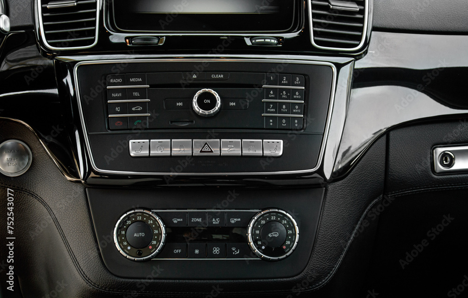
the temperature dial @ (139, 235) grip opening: 5 cm
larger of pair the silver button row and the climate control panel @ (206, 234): the climate control panel
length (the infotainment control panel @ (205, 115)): 24 cm
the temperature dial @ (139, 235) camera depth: 52 cm
